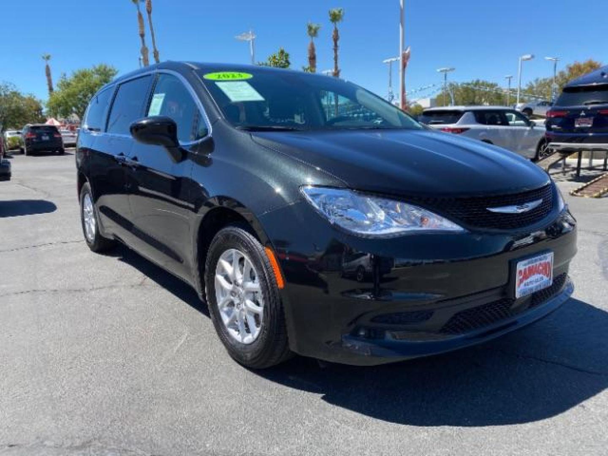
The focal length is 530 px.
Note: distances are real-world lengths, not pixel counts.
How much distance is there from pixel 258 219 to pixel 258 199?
0.10m

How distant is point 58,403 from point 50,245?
3894 mm

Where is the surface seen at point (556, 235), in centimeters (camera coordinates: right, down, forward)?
(132, 4, 274)

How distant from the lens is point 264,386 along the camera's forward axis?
9.00ft

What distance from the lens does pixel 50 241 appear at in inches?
248

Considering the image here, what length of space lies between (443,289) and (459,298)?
0.10 meters

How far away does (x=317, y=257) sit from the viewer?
91.0 inches

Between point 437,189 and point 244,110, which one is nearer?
point 437,189

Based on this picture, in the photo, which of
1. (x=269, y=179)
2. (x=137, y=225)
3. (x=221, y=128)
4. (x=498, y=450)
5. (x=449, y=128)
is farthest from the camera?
(x=449, y=128)

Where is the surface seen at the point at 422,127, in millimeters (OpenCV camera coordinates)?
(891, -755, 3943)

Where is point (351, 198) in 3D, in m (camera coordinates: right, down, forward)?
(0.21, -0.13, 2.35)

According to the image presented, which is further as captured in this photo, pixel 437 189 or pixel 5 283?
pixel 5 283

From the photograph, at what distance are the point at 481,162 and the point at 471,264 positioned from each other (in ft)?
2.47

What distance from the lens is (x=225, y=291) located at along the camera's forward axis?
295cm

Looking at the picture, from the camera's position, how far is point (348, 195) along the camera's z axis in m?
2.35

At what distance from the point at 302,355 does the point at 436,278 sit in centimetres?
77

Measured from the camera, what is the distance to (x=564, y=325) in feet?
11.2

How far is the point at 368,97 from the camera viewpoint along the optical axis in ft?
13.9

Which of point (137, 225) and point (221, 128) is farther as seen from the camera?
point (137, 225)

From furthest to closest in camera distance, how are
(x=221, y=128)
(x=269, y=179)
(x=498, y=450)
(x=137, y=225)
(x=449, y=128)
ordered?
(x=449, y=128) > (x=137, y=225) > (x=221, y=128) > (x=269, y=179) > (x=498, y=450)

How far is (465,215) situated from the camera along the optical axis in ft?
7.86

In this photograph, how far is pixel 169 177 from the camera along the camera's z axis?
10.9 ft

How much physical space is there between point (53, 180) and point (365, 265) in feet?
43.4
